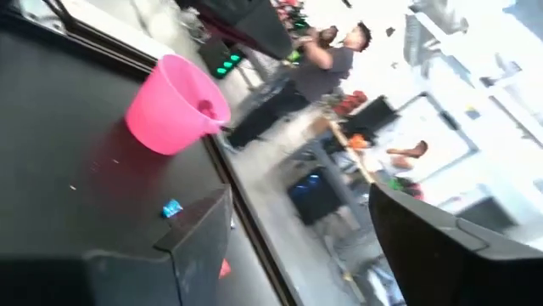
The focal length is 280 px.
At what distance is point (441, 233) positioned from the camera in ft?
0.220

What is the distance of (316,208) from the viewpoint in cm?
294.2

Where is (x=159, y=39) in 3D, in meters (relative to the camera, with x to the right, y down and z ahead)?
(-1.162, -1.158, 2.842)

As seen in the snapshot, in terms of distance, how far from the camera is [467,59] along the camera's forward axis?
364.9 cm

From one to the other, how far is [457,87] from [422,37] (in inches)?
34.56

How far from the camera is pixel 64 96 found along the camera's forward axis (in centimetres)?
38.1

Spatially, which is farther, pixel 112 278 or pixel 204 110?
pixel 204 110

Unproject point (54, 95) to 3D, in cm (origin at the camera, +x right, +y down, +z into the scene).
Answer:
(-29.2, -7.5, 36.8)

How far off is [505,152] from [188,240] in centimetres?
458.4

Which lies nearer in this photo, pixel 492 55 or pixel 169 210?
pixel 169 210

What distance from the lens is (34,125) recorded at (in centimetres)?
32.0

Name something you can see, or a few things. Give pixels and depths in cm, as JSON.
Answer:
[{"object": "pink cup", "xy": [174, 106], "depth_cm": 40.5}]

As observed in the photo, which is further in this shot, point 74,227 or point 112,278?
point 74,227

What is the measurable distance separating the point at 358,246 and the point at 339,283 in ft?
2.078

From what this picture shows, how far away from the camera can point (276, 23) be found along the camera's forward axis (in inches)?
7.14

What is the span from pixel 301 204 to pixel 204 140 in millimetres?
2521

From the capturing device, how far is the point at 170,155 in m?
0.487

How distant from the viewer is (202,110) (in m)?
0.529
